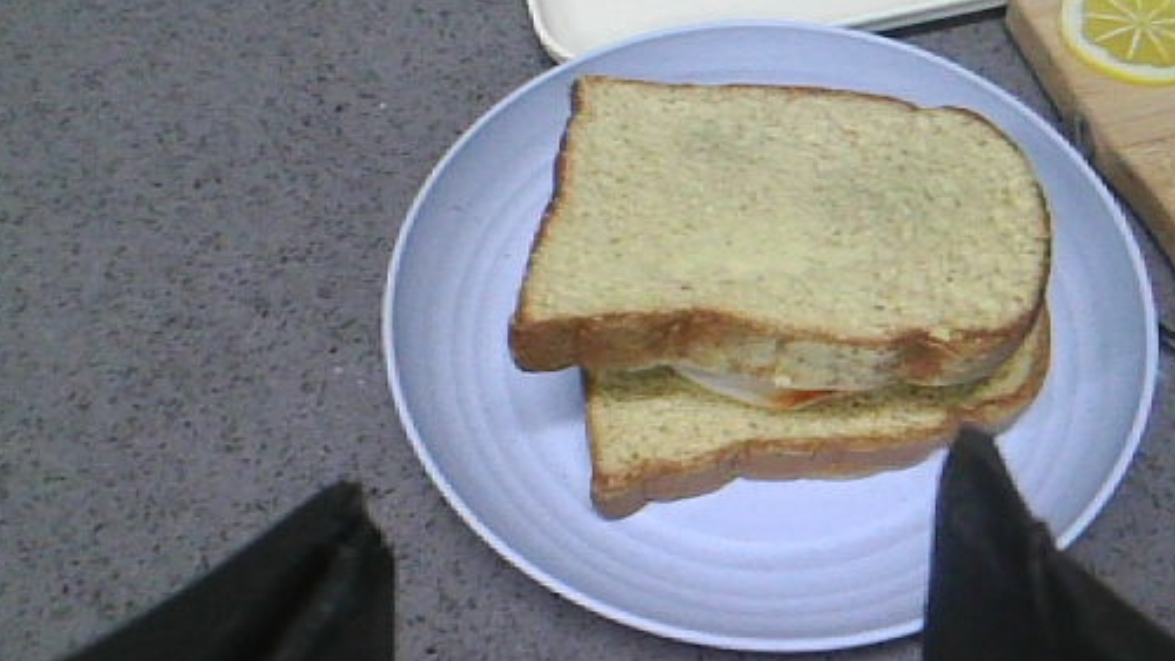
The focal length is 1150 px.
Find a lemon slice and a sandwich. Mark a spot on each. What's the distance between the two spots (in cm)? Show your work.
Lemon slice: pixel (1143, 27), depth ≈ 41.5 cm
Sandwich: pixel (788, 278), depth ≈ 30.1 cm
Offset in the image plane ≈ 16.6 cm
Depth offset = 41.5 - 30.1 = 11.4 cm
Total distance = √(offset in the image plane² + depth offset²) = √(16.6² + 11.4²) = 20.1 cm
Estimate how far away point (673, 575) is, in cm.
31.5
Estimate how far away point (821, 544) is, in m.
0.323
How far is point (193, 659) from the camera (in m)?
0.078
